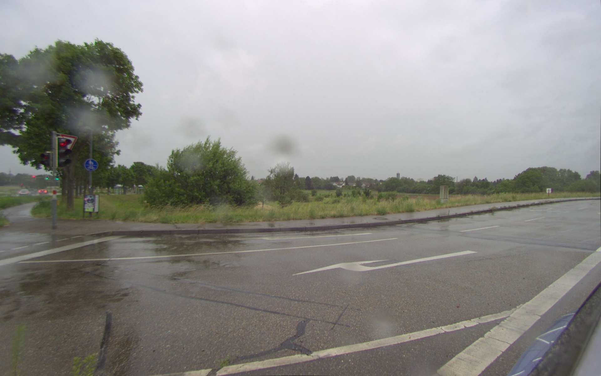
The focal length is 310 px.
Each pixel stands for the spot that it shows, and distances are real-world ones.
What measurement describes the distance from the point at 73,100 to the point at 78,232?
28.3ft

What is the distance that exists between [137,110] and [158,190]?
6.26 metres

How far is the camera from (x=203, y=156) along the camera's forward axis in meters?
21.3

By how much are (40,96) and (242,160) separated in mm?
12964

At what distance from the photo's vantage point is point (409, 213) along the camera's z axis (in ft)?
53.8

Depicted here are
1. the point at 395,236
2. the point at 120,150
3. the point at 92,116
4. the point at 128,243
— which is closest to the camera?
the point at 128,243

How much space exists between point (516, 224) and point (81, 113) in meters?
21.4

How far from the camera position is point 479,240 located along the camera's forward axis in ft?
29.0

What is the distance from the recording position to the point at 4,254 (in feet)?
24.4

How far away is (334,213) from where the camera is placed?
15.0m

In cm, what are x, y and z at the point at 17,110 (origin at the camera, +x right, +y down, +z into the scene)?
(-1408, -359, 1571)

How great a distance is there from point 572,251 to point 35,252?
42.9 ft

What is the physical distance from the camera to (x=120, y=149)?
2147 centimetres

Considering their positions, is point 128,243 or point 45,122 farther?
point 45,122

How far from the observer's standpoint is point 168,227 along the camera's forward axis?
11.4 meters

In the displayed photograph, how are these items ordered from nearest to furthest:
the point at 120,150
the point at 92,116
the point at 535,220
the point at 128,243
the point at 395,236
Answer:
the point at 128,243 → the point at 395,236 → the point at 535,220 → the point at 92,116 → the point at 120,150

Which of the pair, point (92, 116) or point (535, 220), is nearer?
point (535, 220)

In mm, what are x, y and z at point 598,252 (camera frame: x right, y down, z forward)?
(6968, 1501, 7158)

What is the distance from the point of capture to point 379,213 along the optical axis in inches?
641

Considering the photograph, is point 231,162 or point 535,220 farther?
point 231,162

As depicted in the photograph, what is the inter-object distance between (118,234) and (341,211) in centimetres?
957

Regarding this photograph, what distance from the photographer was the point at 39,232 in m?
11.4

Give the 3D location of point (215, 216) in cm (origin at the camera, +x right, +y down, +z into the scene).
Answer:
(-367, 139, 1413)
